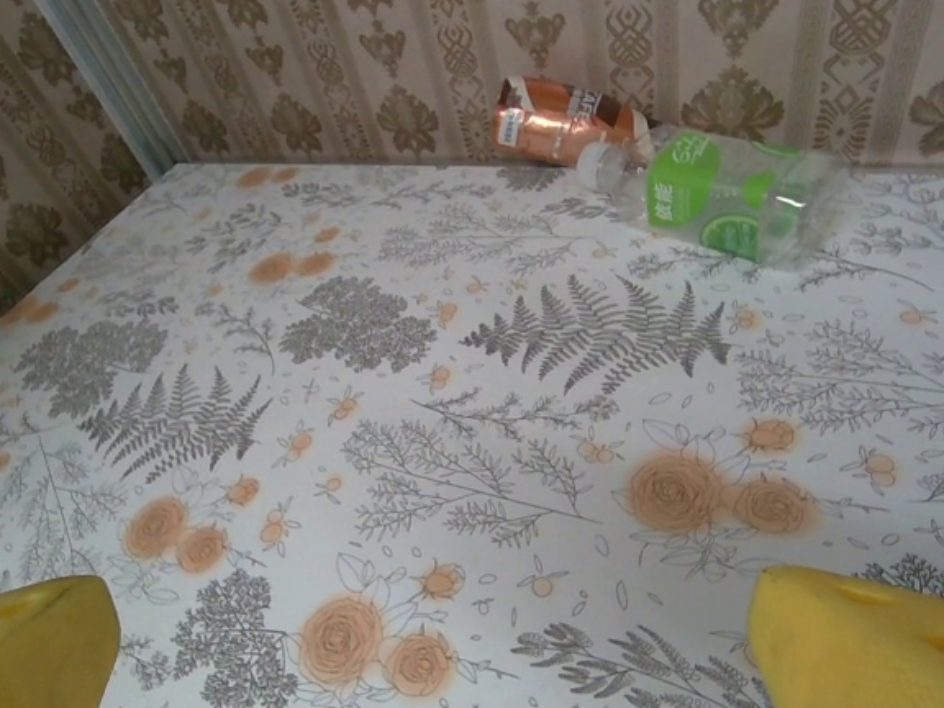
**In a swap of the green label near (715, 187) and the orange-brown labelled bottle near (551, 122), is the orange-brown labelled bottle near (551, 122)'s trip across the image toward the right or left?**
right

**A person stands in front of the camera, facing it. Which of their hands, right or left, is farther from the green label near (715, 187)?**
right

